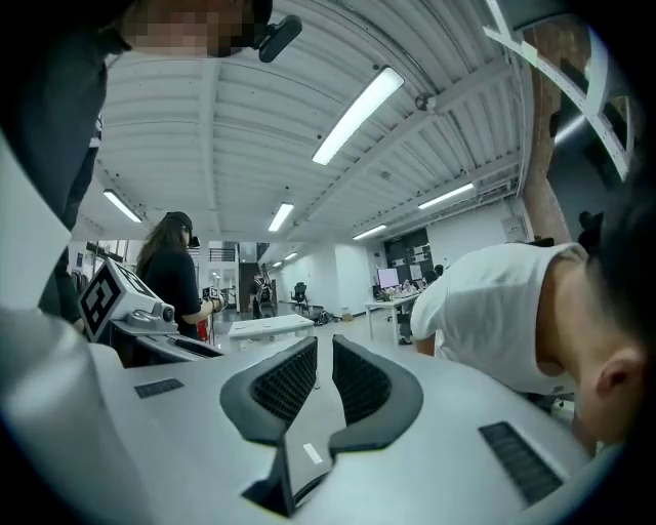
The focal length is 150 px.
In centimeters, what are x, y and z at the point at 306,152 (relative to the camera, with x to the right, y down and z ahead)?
(-25.9, -153.0, 194.5)

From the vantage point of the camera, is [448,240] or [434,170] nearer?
[434,170]

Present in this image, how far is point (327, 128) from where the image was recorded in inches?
62.36

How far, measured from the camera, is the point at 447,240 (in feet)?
12.761

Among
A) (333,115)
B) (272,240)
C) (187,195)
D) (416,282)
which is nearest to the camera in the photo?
(333,115)

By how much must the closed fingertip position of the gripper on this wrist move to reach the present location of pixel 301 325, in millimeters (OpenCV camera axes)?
(-228, 605, 1379)

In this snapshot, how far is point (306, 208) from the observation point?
11.606 feet

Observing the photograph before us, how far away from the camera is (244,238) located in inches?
165.48

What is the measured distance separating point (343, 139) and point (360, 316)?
15.473 feet

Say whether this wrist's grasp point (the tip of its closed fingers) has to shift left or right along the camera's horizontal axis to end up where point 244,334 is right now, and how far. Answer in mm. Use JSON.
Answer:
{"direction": "left", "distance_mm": 708}

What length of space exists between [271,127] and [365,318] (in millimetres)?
4933

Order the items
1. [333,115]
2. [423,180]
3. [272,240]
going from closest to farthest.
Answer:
[333,115], [423,180], [272,240]

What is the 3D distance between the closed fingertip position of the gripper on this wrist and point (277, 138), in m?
2.294

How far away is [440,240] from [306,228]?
406.8 cm

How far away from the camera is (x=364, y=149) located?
76.87 inches

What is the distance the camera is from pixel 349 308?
15.368ft

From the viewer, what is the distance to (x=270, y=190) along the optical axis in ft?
8.778

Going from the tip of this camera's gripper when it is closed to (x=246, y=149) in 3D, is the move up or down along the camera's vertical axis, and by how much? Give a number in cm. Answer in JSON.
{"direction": "up", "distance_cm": 152.9}

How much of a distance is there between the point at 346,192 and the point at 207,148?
248.7 cm

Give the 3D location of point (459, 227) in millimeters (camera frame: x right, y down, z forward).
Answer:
(3822, -938, 3572)

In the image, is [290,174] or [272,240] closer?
[290,174]

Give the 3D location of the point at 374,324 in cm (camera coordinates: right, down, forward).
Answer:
(125.3, 164.0, 369.2)

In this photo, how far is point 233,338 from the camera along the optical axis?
1.167 metres

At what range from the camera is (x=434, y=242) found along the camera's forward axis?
4.219 meters

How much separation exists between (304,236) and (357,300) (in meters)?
2.715

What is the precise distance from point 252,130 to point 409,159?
2365 mm
